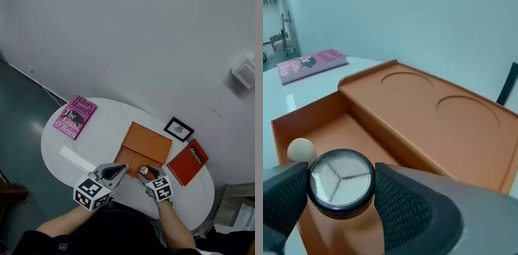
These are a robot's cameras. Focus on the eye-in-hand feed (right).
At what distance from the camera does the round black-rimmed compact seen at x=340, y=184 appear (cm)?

~9.5 cm

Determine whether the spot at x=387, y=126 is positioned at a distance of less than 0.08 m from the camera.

no

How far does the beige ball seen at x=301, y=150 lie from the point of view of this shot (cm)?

~15.1 cm

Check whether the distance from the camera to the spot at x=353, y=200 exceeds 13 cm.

no

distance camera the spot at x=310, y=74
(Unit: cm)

~39.2 cm

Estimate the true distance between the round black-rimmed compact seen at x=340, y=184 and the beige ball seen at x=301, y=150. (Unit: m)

~0.090 m

